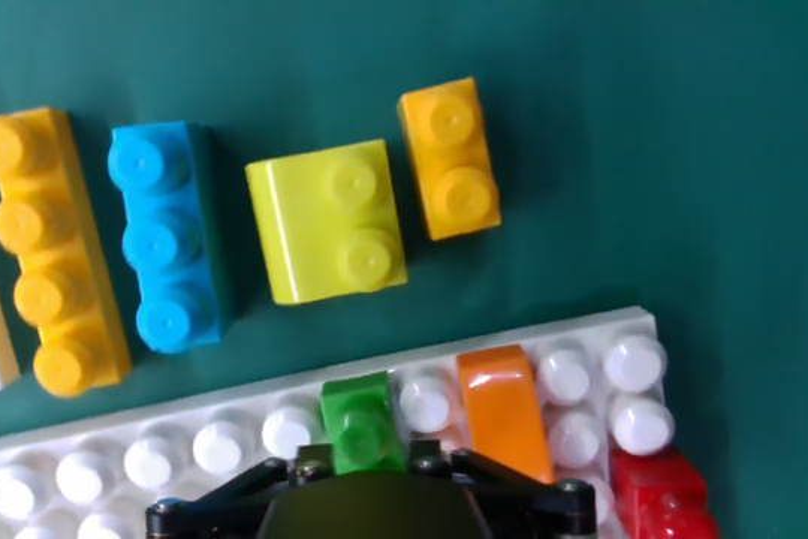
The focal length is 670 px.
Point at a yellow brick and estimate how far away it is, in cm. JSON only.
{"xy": [24, 151], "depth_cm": 28.4}
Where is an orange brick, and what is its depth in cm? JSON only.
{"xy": [497, 382], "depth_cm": 30.4}
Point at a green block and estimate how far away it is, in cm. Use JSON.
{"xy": [358, 404], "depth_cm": 30.1}
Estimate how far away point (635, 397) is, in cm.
31.8
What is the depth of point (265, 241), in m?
0.30
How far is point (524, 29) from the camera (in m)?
0.32
